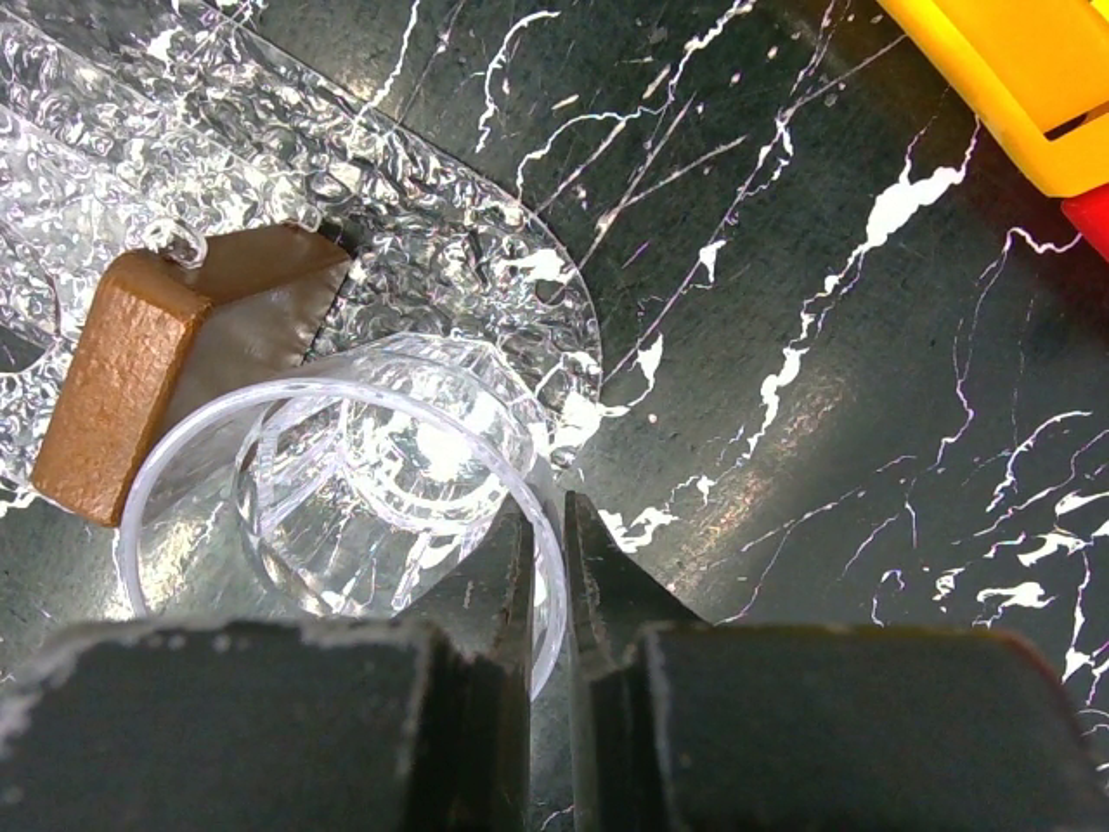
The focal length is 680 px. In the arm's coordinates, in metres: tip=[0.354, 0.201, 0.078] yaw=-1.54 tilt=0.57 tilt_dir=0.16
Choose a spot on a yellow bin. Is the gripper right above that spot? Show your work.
Yellow bin: pixel (1026, 61)
Going straight down, the gripper lands at: (573, 422)
Gap right in the image ~ 0.096 m
Gap up in the image ~ 0.091 m
Image right, in the arm's axes = (cos(yaw), sin(yaw)) = (cos(-1.54), sin(-1.54)) = (0.031, -1.000)
Image up, in the arm's axes = (-sin(yaw), cos(yaw)) = (1.000, 0.031)
Move = gap right * image right + gap up * image up = 0.096 * (0.031, -1.000) + 0.091 * (1.000, 0.031) = (0.094, -0.093) m
New position = tip + move = (0.354, 0.201) + (0.094, -0.093) = (0.448, 0.108) m
Length of the move = sqrt(0.094**2 + (-0.093)**2) = 0.132 m
Lined up (within 0.02 m)? 0.132 >= 0.02, so no
